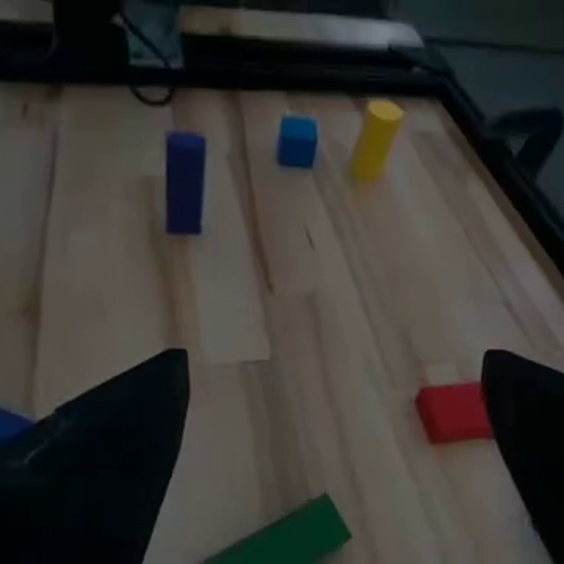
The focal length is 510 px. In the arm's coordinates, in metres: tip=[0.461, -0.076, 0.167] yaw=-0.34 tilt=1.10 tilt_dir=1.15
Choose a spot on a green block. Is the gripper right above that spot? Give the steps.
Green block: at (274, 539)
Where the gripper would land: below the image
Offset right in the image ≈ 0.005 m
Offset up in the image ≈ 0.009 m
Image right, in the arm's axes = (cos(yaw), sin(yaw)) = (cos(-0.34), sin(-0.34)) = (0.943, -0.333)
Image up, in the arm's axes = (-sin(yaw), cos(yaw)) = (0.333, 0.943)
Move = offset right × image right + offset up × image up = 0.005 × (0.943, -0.333) + 0.009 × (0.333, 0.943) = (0.008, 0.007) m
New position = tip + move = (0.461, -0.076) + (0.008, 0.007) = (0.469, -0.069) m
Distance to move = √(0.008² + 0.007²) = 0.011 m
Lined up (within 0.02 m)? 0.011 < 0.02, so yes
